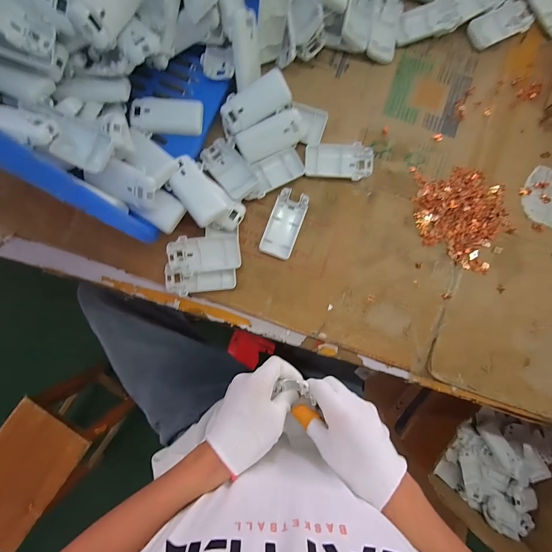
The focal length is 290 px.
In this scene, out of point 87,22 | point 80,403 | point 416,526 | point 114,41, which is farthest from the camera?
point 80,403

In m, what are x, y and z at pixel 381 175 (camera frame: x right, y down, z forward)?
(0.155, -0.148, 0.420)

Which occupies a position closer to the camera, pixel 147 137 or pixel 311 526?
pixel 311 526

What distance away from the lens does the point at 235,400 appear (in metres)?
0.304

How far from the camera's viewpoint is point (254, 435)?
0.977 ft

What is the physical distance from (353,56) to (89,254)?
490 mm

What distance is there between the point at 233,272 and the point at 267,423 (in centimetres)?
19.5

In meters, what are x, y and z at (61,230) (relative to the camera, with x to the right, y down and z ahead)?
(-0.303, -0.065, 0.404)

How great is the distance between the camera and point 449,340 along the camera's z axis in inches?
15.90

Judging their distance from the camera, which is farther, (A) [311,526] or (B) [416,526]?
(B) [416,526]

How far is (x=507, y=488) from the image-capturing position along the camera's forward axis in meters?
0.613

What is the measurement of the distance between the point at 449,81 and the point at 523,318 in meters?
0.365

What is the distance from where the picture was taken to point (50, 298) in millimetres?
1620

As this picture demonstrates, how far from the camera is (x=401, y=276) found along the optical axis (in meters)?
0.410

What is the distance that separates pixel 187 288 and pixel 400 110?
40.5 cm

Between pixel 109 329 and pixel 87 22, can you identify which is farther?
pixel 109 329

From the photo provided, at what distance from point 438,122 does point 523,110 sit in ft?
0.425

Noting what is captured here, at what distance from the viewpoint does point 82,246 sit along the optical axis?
409 mm

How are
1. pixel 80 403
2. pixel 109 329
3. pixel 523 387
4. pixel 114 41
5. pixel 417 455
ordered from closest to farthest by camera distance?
pixel 114 41 → pixel 523 387 → pixel 109 329 → pixel 417 455 → pixel 80 403

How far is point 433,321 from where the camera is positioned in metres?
0.407

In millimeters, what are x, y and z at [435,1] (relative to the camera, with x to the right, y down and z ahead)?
(234, -402, 418)

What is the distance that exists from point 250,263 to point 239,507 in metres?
0.275

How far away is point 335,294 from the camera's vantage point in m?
0.411
